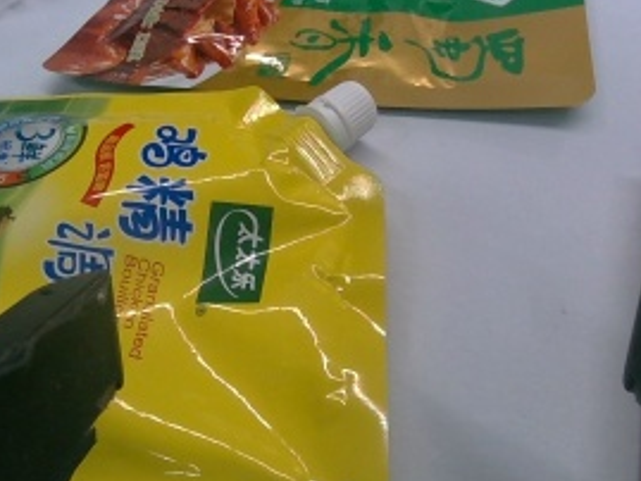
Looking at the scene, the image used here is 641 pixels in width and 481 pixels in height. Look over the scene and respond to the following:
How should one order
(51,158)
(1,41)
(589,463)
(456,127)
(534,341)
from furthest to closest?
(1,41) > (456,127) > (51,158) > (534,341) > (589,463)

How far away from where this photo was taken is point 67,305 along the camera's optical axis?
0.239 feet

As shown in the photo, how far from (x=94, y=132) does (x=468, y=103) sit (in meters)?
0.138

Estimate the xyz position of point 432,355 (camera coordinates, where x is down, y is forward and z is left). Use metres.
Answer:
(0.033, 0.147, -0.032)

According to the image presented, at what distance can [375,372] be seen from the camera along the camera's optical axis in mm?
134

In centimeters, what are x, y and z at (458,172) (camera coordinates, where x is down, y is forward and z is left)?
(-2.4, 18.7, -5.0)

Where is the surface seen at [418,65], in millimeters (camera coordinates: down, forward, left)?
(-72, 215, -40)

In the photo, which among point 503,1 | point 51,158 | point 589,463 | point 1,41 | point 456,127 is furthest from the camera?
point 1,41

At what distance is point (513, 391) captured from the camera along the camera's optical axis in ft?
0.457

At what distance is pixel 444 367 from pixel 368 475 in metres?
0.040

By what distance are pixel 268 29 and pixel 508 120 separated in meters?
0.113

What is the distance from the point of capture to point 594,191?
177 millimetres

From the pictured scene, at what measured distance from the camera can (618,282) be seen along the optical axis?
0.156m

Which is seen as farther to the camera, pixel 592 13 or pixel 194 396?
pixel 592 13

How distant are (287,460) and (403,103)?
0.141 metres

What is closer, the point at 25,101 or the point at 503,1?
the point at 25,101

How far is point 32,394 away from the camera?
63 millimetres

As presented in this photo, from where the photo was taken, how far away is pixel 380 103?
20.7 centimetres

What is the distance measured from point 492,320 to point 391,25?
0.471ft

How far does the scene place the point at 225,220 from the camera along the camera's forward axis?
0.518 ft

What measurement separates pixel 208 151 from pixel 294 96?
6.0 cm

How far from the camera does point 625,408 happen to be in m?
0.134
